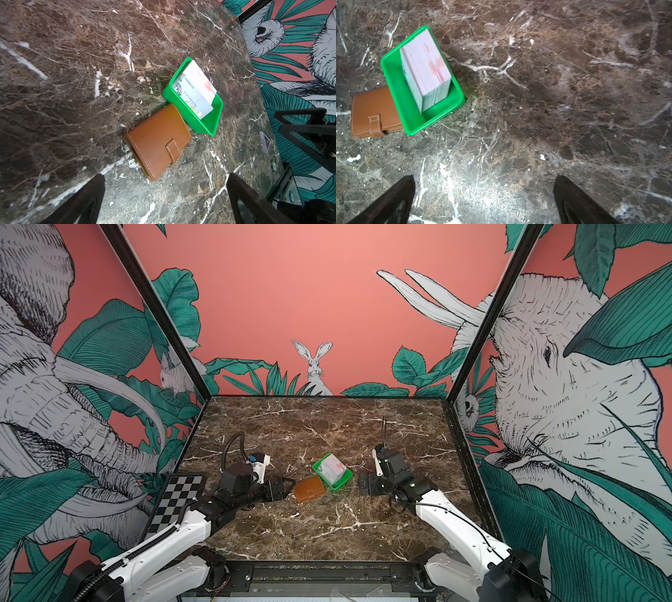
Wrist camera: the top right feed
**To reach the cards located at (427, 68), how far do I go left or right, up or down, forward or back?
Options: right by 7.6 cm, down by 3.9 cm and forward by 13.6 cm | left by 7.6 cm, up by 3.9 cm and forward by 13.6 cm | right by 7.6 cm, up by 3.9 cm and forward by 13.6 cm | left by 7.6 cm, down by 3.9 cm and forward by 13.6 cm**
left by 7.6 cm, up by 3.9 cm and forward by 13.6 cm

